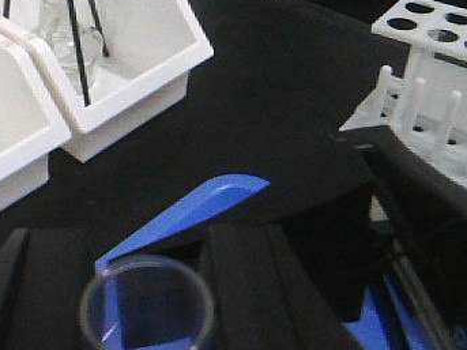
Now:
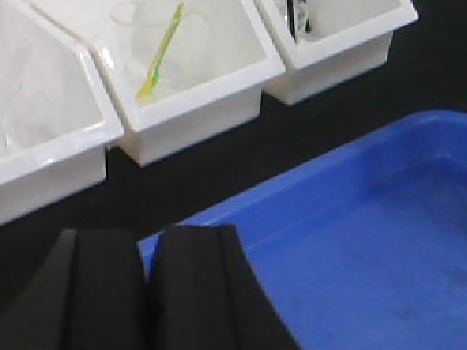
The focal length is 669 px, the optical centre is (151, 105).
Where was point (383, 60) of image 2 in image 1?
[182, 95]
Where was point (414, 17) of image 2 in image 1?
[209, 52]
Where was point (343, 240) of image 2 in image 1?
out of view
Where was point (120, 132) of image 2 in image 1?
out of view
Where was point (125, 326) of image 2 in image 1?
on the gripper
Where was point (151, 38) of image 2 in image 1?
out of view
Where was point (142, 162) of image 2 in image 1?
out of view
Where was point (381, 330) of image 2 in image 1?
out of view
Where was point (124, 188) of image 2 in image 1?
out of view
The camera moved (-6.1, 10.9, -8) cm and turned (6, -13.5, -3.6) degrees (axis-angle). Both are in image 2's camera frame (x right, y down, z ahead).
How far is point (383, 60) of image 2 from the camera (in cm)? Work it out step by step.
In image 1: (182, 95)
Lens distortion: small
With the camera's turn undone = (182, 95) rotated by (-6, 13.5, 3.6) degrees = (344, 174)
Parallax in y = 174 − 60 = 114 px
Pixels from centre = 174 − 105 = 69 px
Depth = (focal length × move down − pixels from centre × move ahead) ÷ parallax = (669 × 10.9 − 69 × (-8)) ÷ 114 = (7292.1 − (-552)) ÷ 114 = 7844.1 ÷ 114 = 68.8 cm
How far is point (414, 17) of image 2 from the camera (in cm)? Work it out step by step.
In image 1: (209, 52)
Lens distortion: small
With the camera's turn undone = (209, 52) rotated by (-6, 13.5, 3.6) degrees = (375, 131)
Parallax in y = 131 − 17 = 114 px
Pixels from centre = 131 − 105 = 26 px
Depth = (focal length × move down − pixels from centre × move ahead) ÷ parallax = (669 × 10.9 − 26 × (-8)) ÷ 114 = (7292.1 − (-208)) ÷ 114 = 7500.1 ÷ 114 = 65.8 cm
